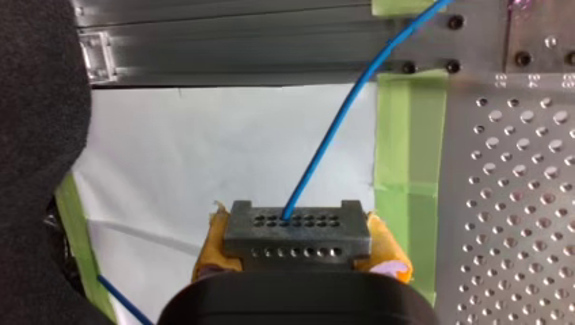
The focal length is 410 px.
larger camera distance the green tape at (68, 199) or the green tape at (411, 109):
The green tape at (68, 199)
